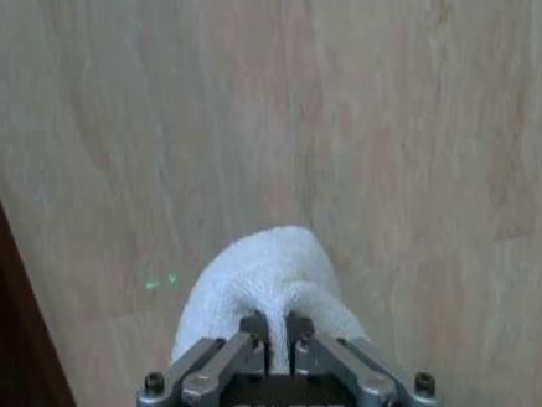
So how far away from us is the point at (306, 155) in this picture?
About 34.8 cm.
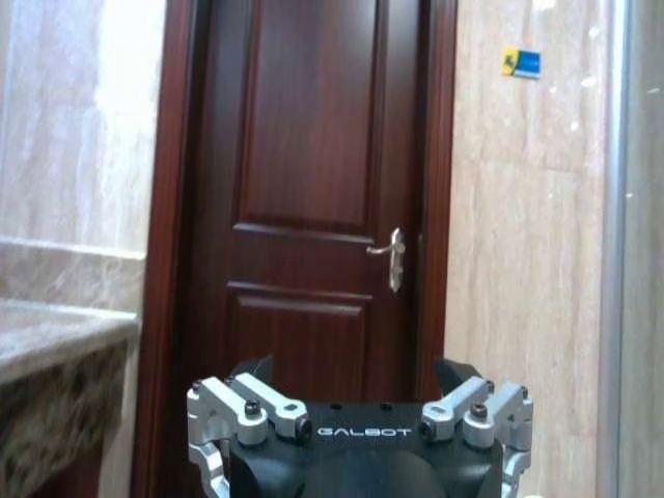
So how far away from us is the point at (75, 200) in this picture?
About 88.2 cm.
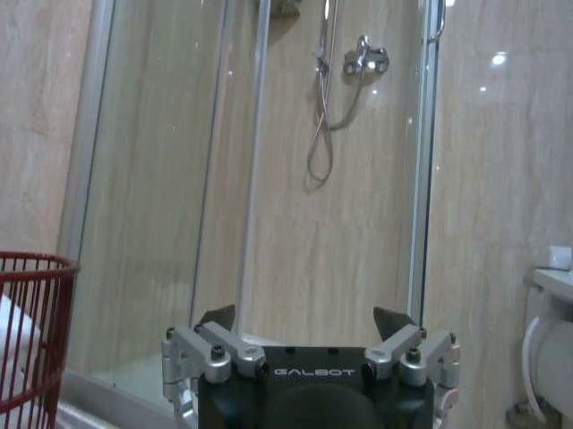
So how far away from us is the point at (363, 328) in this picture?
About 124.6 cm.
